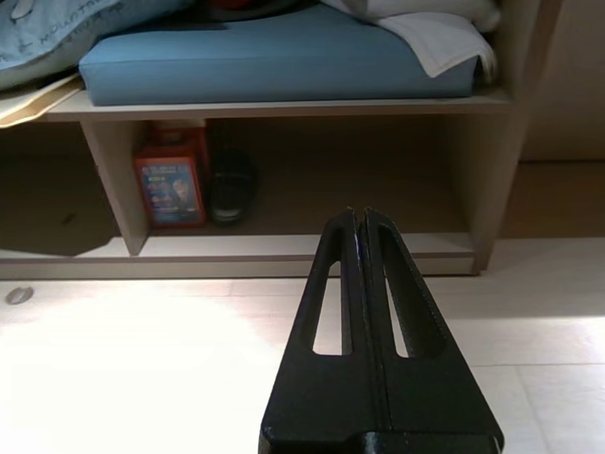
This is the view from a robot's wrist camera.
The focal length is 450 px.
Input: Teleop here, how wide is the smaller-looking slipper so I can set the jaws, in m?
Output: 0.114 meters.
Input: Tell me the distance from the viewpoint to the tan shelf board located at (490,101). Report lengths in m.
Output: 0.813 meters.
Input: How much distance separates the camera from the smaller-looking slipper, in m?
Output: 1.169 meters.
